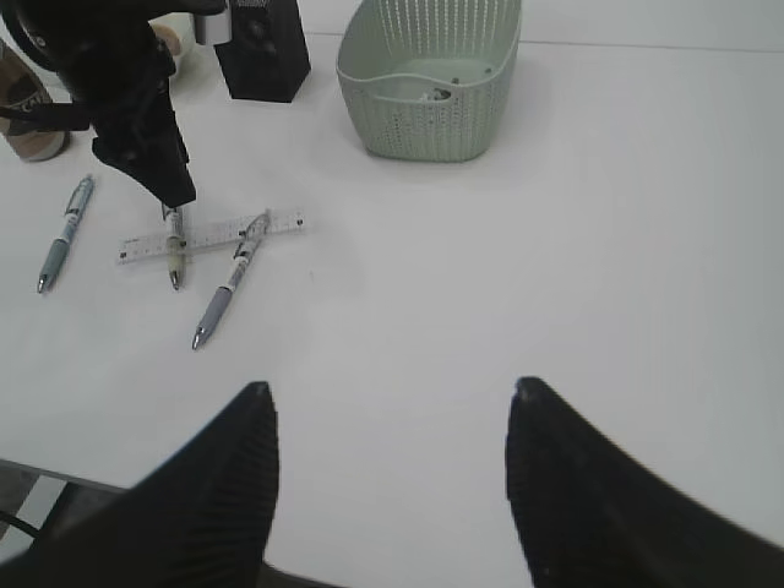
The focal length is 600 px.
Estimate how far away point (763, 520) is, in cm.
34.3
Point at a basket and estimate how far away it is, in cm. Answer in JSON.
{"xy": [429, 86], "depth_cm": 52.0}
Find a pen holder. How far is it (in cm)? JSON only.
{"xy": [263, 50], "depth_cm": 61.6}
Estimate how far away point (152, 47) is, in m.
0.37
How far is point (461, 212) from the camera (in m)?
0.52
